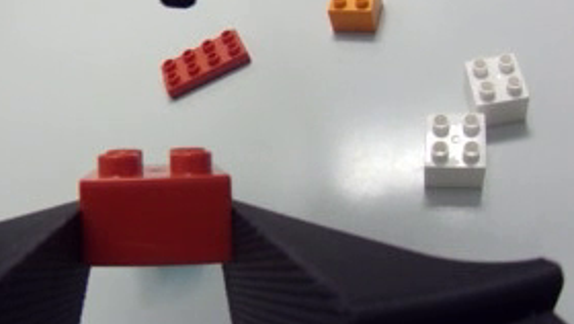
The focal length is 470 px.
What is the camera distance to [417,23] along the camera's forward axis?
297 mm

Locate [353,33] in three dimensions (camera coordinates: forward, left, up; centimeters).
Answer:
(31.0, -4.8, 8.5)

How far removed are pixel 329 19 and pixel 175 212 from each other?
26.0cm

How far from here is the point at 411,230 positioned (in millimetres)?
223

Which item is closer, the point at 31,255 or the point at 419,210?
the point at 31,255

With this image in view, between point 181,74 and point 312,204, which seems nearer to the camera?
point 312,204

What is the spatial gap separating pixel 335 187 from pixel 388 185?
0.029 m

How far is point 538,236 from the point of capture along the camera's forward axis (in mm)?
200

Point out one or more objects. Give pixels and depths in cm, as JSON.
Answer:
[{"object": "red plate", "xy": [206, 62], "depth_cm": 32.0}]

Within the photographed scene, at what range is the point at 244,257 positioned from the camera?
8.9cm

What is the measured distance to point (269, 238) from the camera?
0.075m

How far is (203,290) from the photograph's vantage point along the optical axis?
23.4 centimetres

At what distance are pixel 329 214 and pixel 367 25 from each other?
0.133 metres

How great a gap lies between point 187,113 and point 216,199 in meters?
0.223

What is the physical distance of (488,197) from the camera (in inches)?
8.64

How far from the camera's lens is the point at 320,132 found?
271mm

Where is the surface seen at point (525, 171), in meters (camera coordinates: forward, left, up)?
(0.220, -0.126, -0.010)

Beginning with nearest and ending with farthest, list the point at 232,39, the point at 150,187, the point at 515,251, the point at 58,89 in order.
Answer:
the point at 150,187, the point at 515,251, the point at 232,39, the point at 58,89
